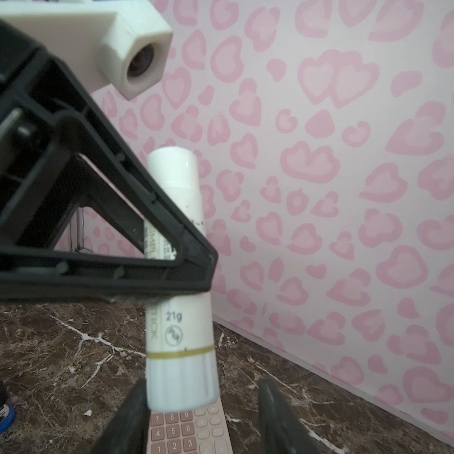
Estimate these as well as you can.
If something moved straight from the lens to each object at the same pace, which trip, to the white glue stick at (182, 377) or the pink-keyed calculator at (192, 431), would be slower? the pink-keyed calculator
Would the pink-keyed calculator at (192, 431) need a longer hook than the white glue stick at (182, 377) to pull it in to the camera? yes
